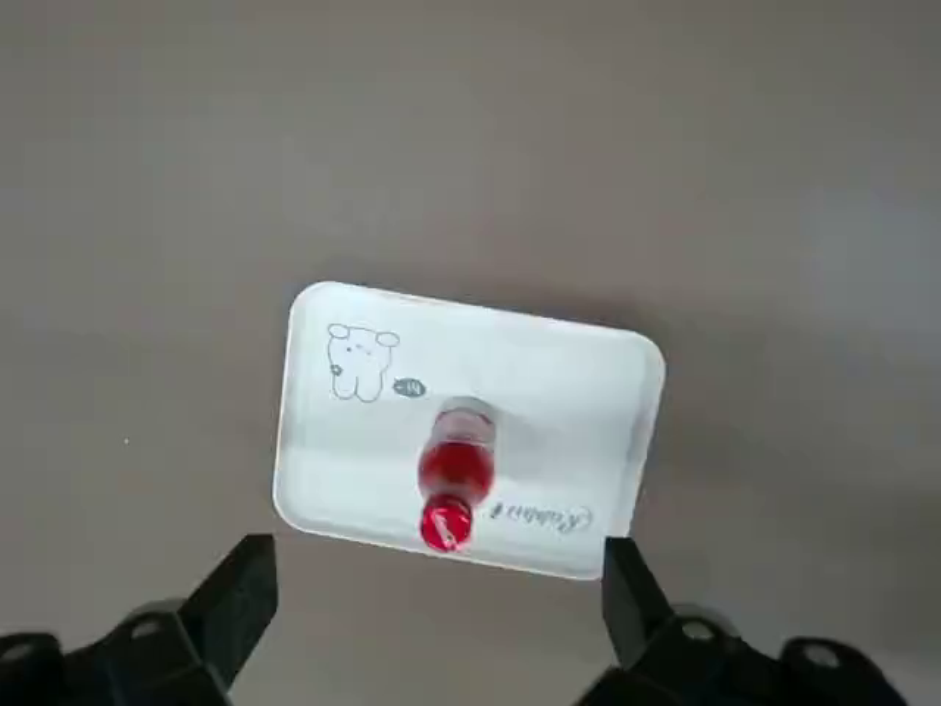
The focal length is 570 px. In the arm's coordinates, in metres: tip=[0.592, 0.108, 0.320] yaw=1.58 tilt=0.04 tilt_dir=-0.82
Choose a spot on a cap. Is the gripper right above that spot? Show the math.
Cap: pixel (446, 515)
Where the gripper would land: (481, 362)
Offset right in the image: about -0.013 m
Offset up in the image: about -0.055 m
Image right, in the arm's axes = (cos(yaw), sin(yaw)) = (cos(1.58), sin(1.58)) = (-0.009, 1.000)
Image up, in the arm's axes = (-sin(yaw), cos(yaw)) = (-1.000, -0.009)
Move = offset right * image right + offset up * image up = -0.013 * (-0.009, 1.000) + (-0.055) * (-1.000, -0.009) = (0.055, -0.013) m
Goal = tip + move = (0.592, 0.108) + (0.055, -0.013) = (0.647, 0.095) m
Distance to move = sqrt(0.055^2 + (-0.013)^2) = 0.057 m
Lined up (within 0.02 m)? 0.057 >= 0.02, so no
